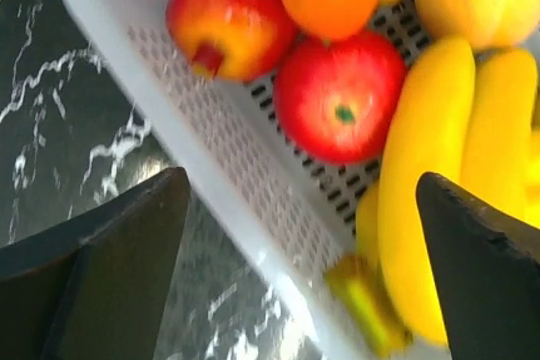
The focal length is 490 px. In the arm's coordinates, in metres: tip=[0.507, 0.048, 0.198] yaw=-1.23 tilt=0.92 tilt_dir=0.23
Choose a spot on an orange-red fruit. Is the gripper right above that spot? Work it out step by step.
Orange-red fruit: at (229, 24)
Spot straight below the gripper: (270, 164)
Offset right in the image ≈ -0.024 m
Offset up in the image ≈ 0.072 m
Image right, in the arm's axes = (cos(yaw), sin(yaw)) = (cos(-1.23), sin(-1.23)) = (0.334, -0.942)
Image up, in the arm's axes = (-sin(yaw), cos(yaw)) = (0.942, 0.334)
Move = offset right × image right + offset up × image up = -0.024 × (0.334, -0.942) + 0.072 × (0.942, 0.334) = (0.060, 0.047) m
Target = tip + move = (0.507, 0.048) + (0.060, 0.047) = (0.567, 0.095) m
Distance to move = √(0.060² + 0.047²) = 0.076 m
Lined up (within 0.02 m)? 0.076 ≥ 0.02, so no
